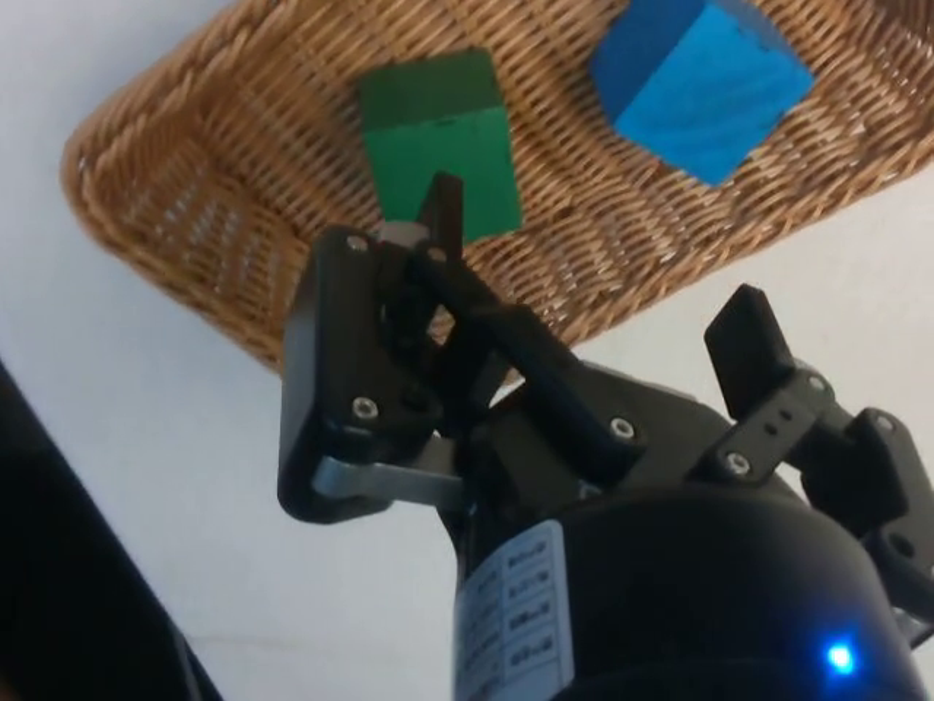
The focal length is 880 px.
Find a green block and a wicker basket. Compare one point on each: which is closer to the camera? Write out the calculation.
Green block: at (440, 133), depth ≈ 29.4 cm
Wicker basket: at (175, 190), depth ≈ 34.1 cm
Depths: 29.4 < 34.1
Answer: green block
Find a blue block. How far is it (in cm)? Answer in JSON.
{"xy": [704, 85], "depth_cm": 28.9}
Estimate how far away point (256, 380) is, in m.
0.46
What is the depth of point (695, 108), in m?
0.29
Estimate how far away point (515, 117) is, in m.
0.35
